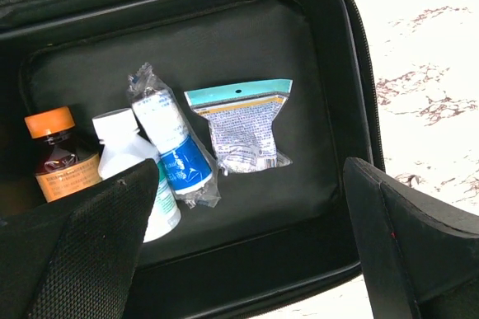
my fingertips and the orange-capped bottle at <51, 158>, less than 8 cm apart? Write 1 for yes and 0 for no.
0
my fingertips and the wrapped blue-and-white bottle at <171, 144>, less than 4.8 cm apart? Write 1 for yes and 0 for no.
0
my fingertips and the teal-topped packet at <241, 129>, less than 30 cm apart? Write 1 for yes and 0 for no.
1
